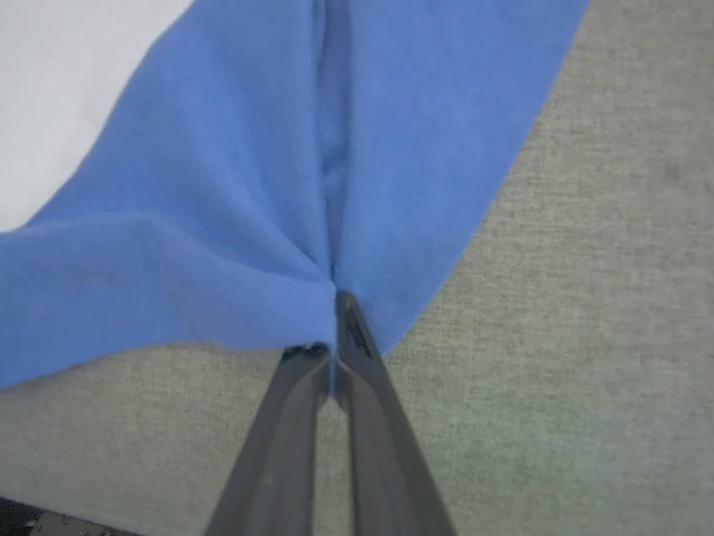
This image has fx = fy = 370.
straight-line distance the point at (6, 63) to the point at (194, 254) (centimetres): 10.6
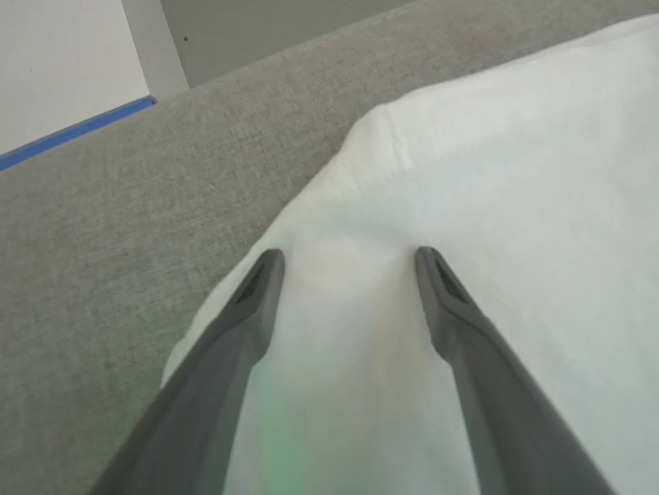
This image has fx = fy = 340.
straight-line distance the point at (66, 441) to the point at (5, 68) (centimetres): 42.0
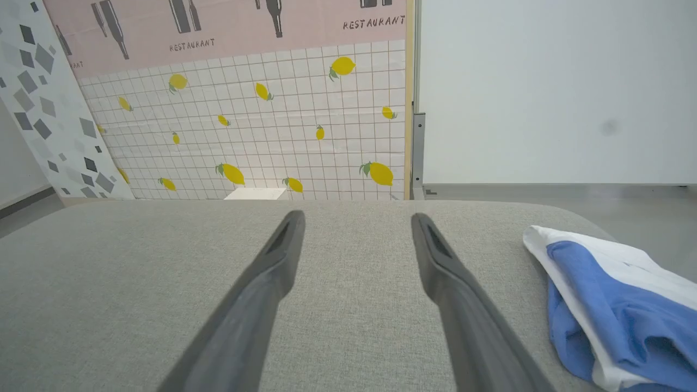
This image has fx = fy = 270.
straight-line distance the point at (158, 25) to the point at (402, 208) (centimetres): 98.7
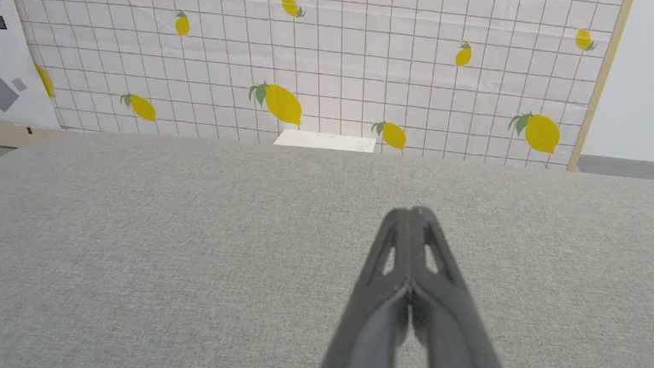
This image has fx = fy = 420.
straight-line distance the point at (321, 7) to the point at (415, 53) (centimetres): 21.0
